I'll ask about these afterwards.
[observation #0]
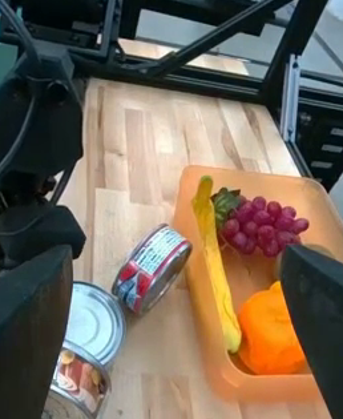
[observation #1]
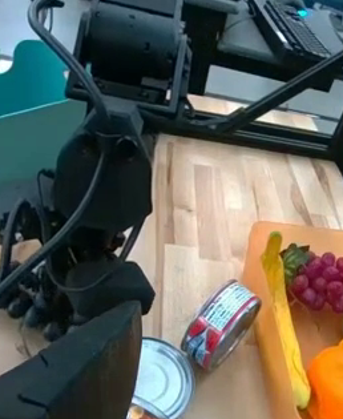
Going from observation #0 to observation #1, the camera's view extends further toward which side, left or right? Left.
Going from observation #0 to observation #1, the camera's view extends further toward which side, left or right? Left.
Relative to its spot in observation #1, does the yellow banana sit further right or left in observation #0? Left.
